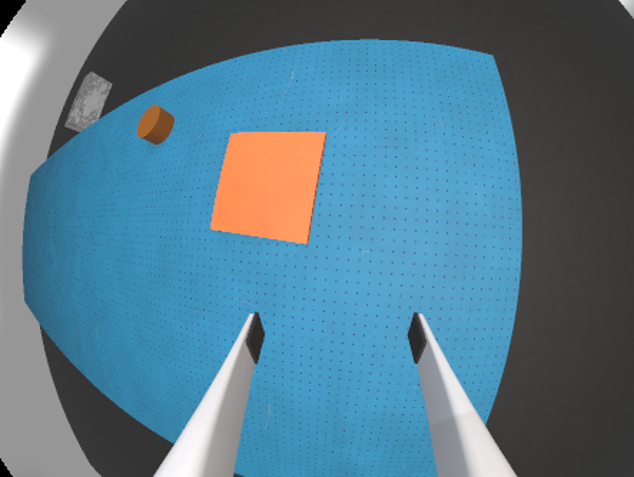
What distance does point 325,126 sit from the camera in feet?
0.76

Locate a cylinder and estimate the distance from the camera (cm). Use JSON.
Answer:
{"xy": [155, 125], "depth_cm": 25.4}

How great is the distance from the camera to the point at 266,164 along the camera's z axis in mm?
236

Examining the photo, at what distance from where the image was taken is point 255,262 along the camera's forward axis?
0.781 feet

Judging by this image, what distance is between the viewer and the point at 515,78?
0.75 meters

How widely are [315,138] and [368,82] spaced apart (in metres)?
0.09

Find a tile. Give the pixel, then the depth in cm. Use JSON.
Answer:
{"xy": [269, 185], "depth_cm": 23.4}

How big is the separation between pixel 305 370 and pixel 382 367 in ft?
0.25

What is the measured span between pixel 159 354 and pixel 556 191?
1.38 metres

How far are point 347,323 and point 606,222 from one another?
1.46 metres

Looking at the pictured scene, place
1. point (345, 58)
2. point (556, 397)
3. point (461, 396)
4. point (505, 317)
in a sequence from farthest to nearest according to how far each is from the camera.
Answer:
point (556, 397), point (345, 58), point (505, 317), point (461, 396)

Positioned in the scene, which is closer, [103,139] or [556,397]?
[103,139]

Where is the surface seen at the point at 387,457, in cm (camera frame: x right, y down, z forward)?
(7.5, 24.9, 19.2)

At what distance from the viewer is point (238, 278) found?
0.24 meters

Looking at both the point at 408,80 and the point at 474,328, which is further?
the point at 408,80

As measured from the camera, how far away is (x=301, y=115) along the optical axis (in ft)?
0.78

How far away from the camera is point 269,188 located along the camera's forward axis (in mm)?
233

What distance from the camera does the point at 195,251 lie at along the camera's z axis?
0.26 meters

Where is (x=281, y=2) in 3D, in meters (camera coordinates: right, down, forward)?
(-0.273, -1.558, 1.085)
